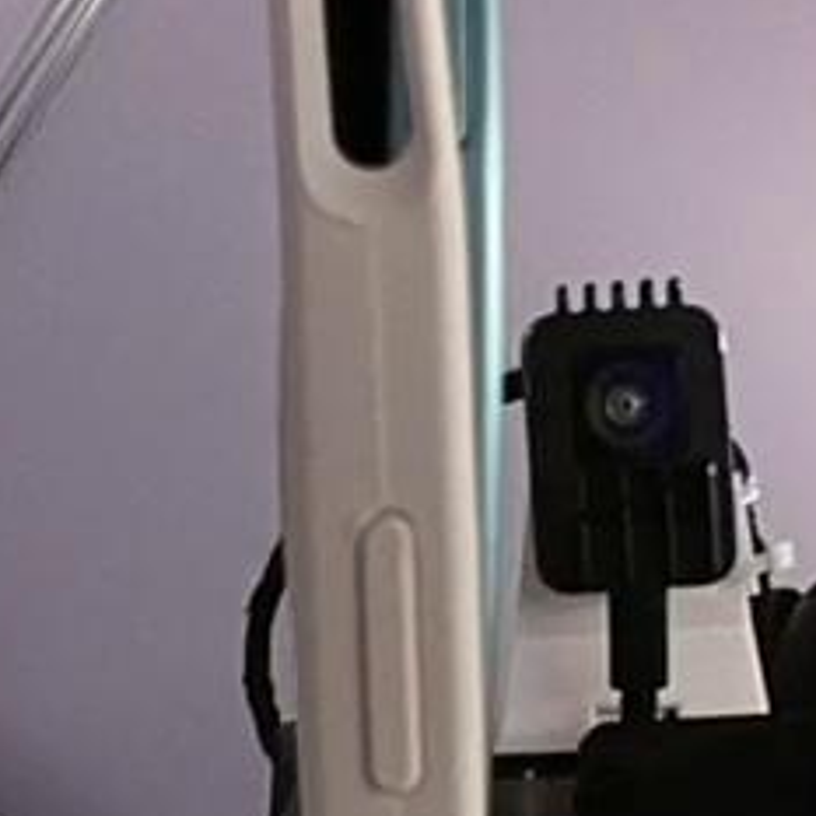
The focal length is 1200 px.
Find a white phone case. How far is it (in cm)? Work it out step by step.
Location: (383, 474)
Edges: (286, 461), (475, 454)
Apparent span = sqrt((475 - 286)^2 + (461 - 454)^2) = 189 px
True span: about 1.1 cm
Depth = focal length * true span / apparent span = 1200 * 1.1 / 189 = 7.0 cm
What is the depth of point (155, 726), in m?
0.802
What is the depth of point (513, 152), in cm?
76.8
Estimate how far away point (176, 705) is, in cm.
79.9
